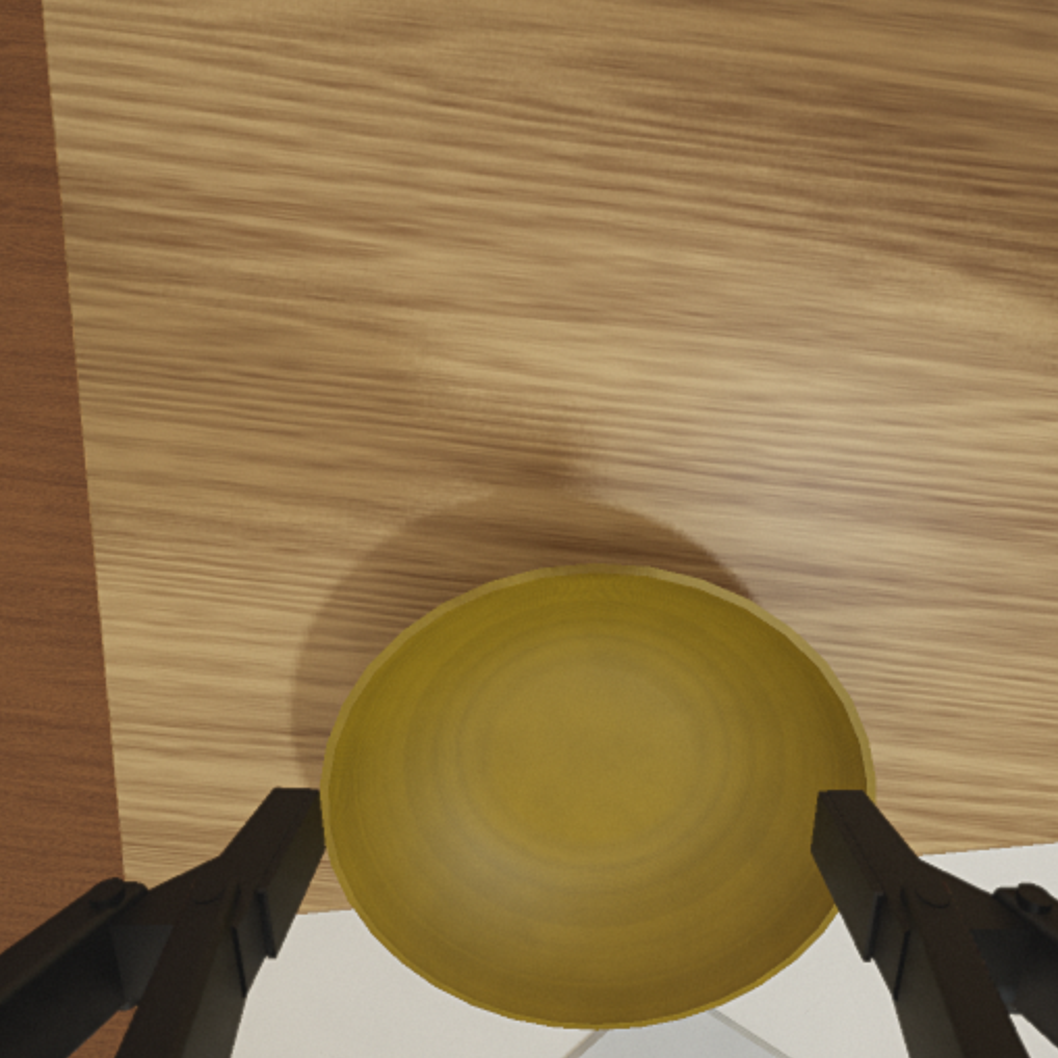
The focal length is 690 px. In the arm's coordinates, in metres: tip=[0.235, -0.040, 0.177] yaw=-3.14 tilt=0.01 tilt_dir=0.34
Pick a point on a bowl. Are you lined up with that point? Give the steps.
Bowl: at (591, 795)
Spot straight below the gripper: (569, 599)
Gap right in the image ≈ 0.010 m
Gap up in the image ≈ -0.089 m
Image right, in the arm's axes = (cos(yaw), sin(yaw)) = (cos(-3.14), sin(-3.14)) = (-1.000, -0.002)
Image up, in the arm's axes = (-sin(yaw), cos(yaw)) = (0.002, -1.000)
Move = gap right × image right + gap up × image up = 0.010 × (-1.000, -0.002) + (-0.089) × (0.002, -1.000) = (-0.010, 0.089) m
Target = tip + move = (0.235, -0.040) + (-0.010, 0.089) = (0.225, 0.049) m
Distance to move = √((-0.010)² + 0.089²) = 0.090 m
Lined up (within 0.02 m)? 0.090 ≥ 0.02, so no
